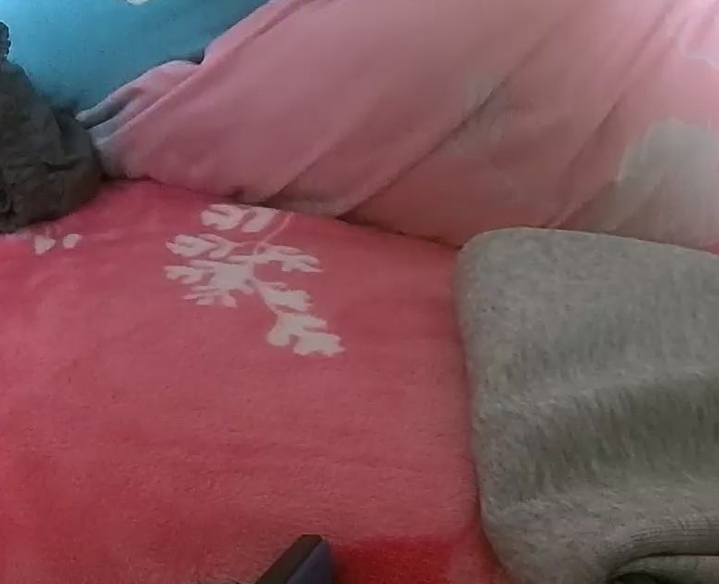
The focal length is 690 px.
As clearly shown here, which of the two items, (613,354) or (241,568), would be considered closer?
(241,568)

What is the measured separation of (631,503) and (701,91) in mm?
302

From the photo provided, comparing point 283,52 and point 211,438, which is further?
point 283,52

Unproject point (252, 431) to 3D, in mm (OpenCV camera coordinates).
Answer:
(-30, 37, 185)

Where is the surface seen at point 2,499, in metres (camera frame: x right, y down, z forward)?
(-0.089, 0.046, 0.148)

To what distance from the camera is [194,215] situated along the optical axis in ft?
1.196

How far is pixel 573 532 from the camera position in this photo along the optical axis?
0.423 ft

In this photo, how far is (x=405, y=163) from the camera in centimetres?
35.4

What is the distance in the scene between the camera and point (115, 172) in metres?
0.412

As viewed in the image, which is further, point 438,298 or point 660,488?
point 438,298

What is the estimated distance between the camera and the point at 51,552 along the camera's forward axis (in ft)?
0.457

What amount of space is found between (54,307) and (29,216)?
92 millimetres

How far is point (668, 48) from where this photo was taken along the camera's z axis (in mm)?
348

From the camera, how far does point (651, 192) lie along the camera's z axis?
1.150ft

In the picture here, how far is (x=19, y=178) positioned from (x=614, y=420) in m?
0.274

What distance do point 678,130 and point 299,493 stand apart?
0.297 metres

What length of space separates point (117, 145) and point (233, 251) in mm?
133

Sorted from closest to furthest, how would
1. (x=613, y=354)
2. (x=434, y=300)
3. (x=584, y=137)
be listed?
(x=613, y=354)
(x=434, y=300)
(x=584, y=137)

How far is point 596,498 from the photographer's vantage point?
0.471 feet

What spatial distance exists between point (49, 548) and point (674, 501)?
140 millimetres

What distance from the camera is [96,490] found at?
0.155 meters

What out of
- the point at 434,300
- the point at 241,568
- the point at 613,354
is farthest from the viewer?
the point at 434,300

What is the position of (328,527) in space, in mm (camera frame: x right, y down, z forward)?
(-8, 54, 156)
